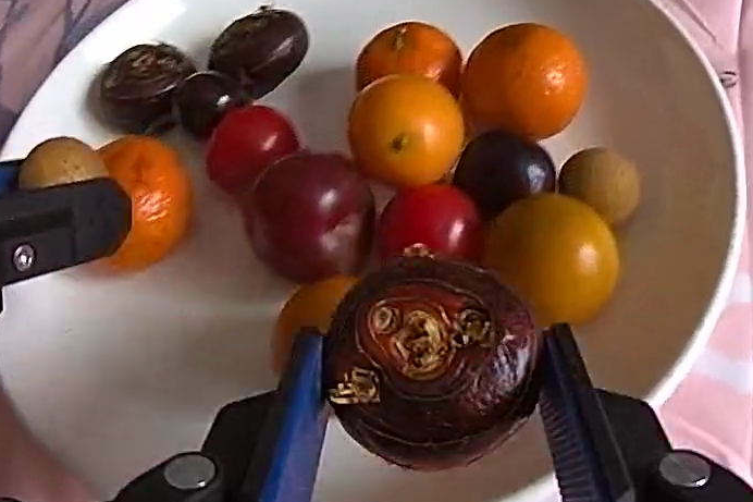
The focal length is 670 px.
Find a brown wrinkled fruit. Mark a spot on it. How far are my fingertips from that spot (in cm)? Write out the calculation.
Where the fingertips would meet: at (444, 360), depth ≈ 12.9 cm
Brown wrinkled fruit: at (433, 346), depth ≈ 11.1 cm
Ahead = object depth - fingertip depth = 11.1 - 12.9 = -1.8 cm
Right of the fingertips ≈ -0.2 cm
Down from the fingertips ≈ -0.8 cm
Straight-line distance = √(ahead² + right² + down²) = √((-1.8)² + (-0.2)² + (-0.8)²) = 2.0 cm
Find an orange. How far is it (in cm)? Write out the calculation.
Position in the image: (523, 81)
Edges: (465, 65), (585, 93)
Apparent size = √((585 - 465)² + (93 - 65)²) = 123 px
Physical size ≈ 4.0 cm
Distance from the camera = focal length × physical size / apparent size = 670 × 4.0 / 123 = 21.8 cm
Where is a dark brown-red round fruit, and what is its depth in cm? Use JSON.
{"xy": [312, 204], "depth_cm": 18.3}
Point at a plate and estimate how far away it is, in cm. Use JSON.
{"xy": [119, 370], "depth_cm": 18.6}
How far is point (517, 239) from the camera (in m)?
0.17
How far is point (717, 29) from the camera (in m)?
0.26
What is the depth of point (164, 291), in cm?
20.6
